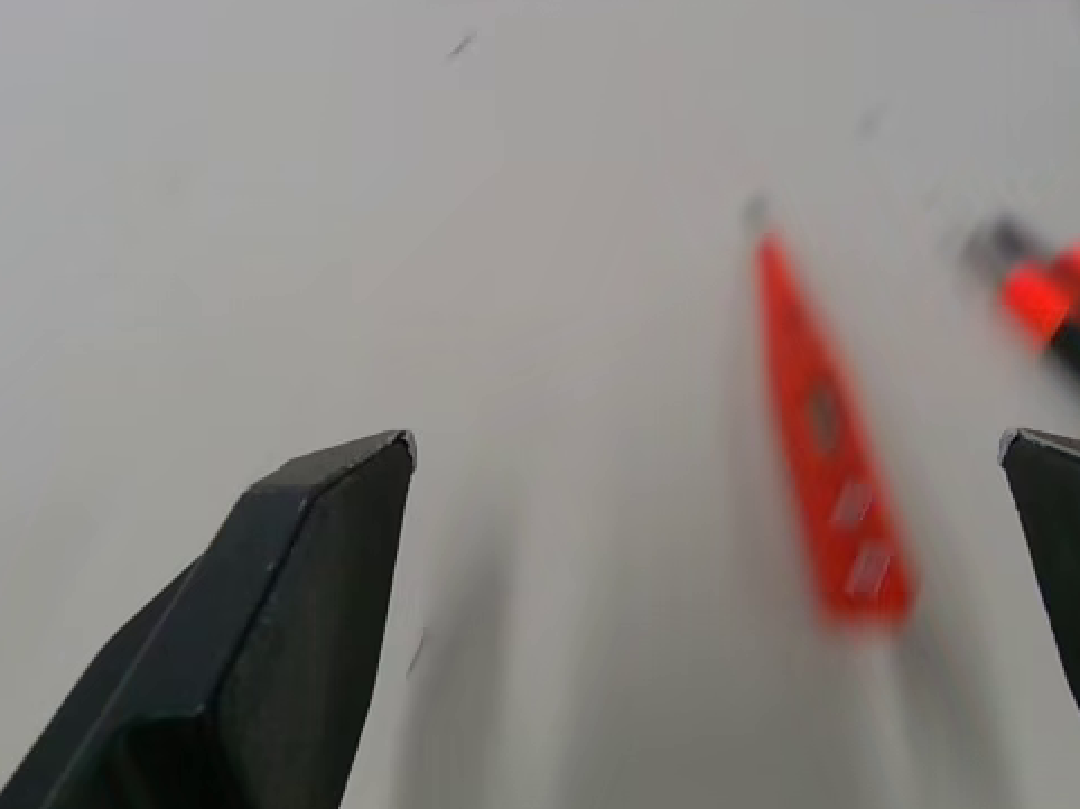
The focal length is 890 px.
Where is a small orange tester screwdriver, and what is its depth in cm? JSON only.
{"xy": [845, 507], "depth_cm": 16.3}
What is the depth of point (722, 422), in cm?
17.8
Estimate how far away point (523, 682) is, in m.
0.145
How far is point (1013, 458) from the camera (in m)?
0.102
